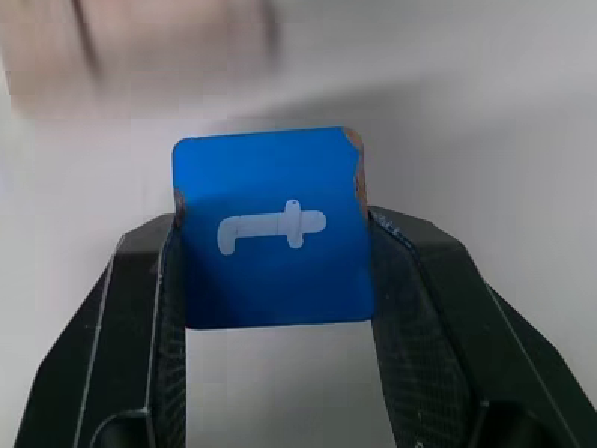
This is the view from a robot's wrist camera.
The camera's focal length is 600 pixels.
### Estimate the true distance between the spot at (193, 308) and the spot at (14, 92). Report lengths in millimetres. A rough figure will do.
Roughly 79 mm

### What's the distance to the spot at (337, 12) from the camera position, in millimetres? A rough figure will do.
Roughly 146 mm

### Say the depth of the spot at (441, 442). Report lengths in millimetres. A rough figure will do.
Roughly 70 mm

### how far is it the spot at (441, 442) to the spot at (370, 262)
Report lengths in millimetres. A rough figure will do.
Roughly 32 mm

